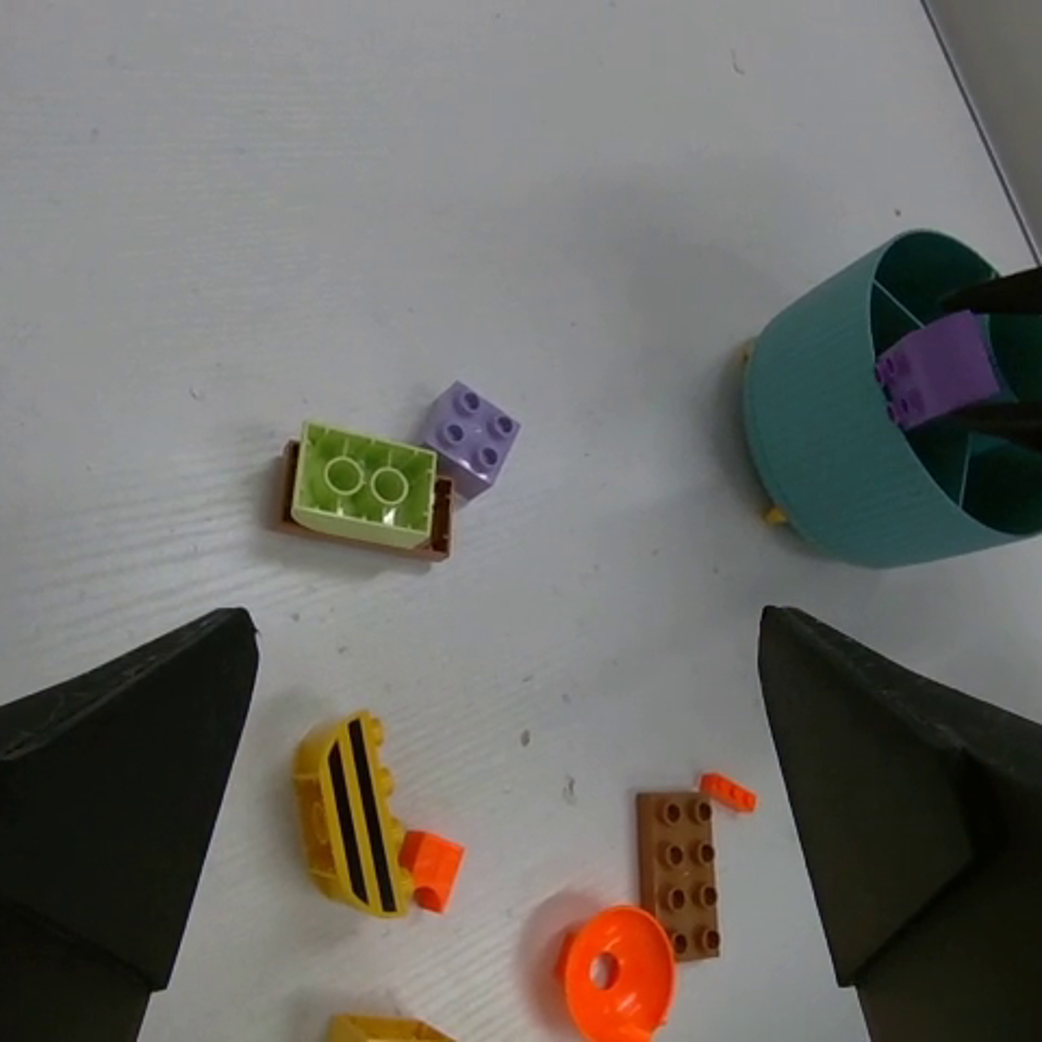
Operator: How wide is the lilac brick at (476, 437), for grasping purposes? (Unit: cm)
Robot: ~3.4 centimetres
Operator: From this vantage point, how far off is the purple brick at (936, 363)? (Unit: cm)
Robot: ~30.7 centimetres
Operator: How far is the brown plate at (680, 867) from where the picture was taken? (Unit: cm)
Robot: ~33.2 centimetres
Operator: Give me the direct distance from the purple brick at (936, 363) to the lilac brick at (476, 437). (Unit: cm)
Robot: ~17.2 centimetres
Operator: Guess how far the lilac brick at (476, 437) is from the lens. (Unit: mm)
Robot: ~327 millimetres
